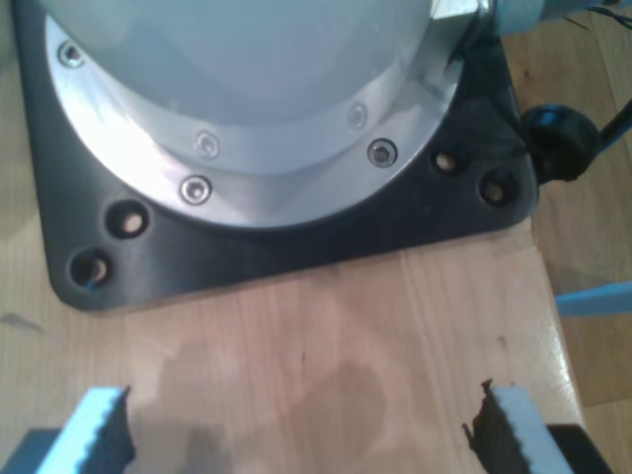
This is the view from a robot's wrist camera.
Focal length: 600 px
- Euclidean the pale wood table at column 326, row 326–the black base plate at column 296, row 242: 30 mm
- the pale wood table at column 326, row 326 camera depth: 179 mm
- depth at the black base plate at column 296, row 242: 166 mm
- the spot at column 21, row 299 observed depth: 179 mm
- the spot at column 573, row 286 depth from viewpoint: 976 mm
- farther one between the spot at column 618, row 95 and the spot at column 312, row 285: The spot at column 618, row 95
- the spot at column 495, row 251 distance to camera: 184 mm
